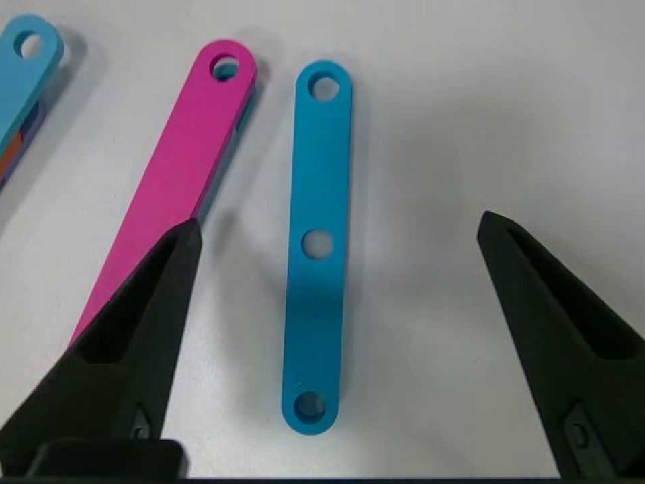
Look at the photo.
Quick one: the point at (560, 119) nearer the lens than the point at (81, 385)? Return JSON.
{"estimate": false}

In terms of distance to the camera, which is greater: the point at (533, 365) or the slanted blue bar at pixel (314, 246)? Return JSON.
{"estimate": "slanted blue bar at pixel (314, 246)"}

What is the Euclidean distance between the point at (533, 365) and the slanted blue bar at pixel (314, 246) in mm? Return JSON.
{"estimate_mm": 72}

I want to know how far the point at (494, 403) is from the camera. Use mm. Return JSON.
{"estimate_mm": 138}

